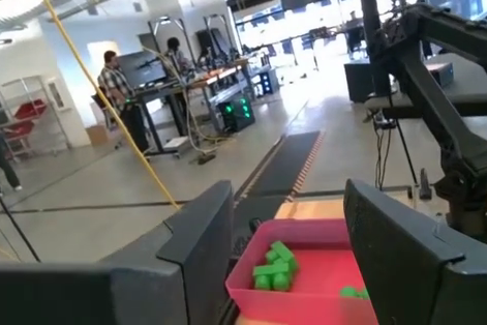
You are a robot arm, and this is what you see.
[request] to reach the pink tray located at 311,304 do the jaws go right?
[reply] Yes.
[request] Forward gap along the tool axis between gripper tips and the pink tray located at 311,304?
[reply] ~260 millimetres.
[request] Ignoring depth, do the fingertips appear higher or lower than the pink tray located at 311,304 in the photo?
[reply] Higher.
